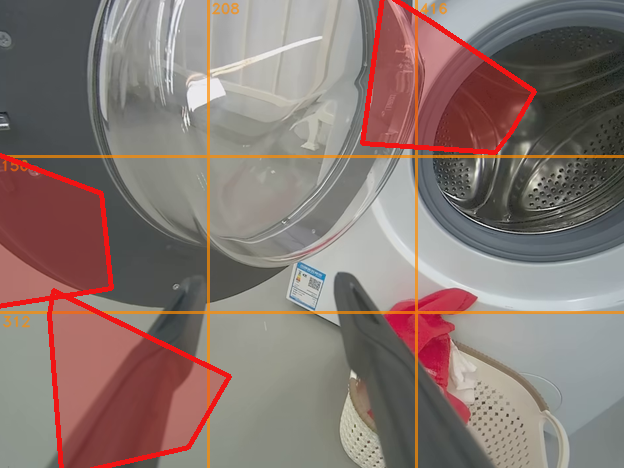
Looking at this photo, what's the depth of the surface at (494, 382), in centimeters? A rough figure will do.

The depth is 57 centimeters.

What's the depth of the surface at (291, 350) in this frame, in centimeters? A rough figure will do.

The surface at (291, 350) sits about 63 centimeters away.

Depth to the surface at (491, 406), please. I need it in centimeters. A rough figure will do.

About 59 centimeters from the camera.

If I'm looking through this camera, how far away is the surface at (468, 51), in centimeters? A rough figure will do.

Depth: 45 centimeters.

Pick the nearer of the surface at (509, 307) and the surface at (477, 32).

That would be the surface at (477, 32).

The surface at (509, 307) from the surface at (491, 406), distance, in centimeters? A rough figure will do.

Roughly 19 centimeters.

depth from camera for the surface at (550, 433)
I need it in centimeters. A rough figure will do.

It's 50 centimeters away.

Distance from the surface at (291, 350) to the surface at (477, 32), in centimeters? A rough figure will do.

59 centimeters or so.

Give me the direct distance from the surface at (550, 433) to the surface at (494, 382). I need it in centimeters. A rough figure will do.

Roughly 10 centimeters.

